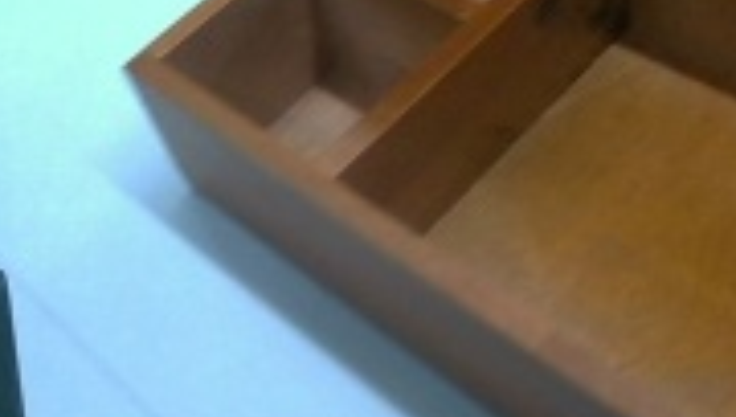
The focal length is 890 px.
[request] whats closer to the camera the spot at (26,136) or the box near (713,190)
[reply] The box near (713,190).
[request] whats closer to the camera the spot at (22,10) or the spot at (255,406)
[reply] The spot at (255,406).
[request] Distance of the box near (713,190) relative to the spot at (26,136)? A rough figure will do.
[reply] About 0.21 metres.
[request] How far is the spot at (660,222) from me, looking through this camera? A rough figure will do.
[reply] About 0.23 metres.
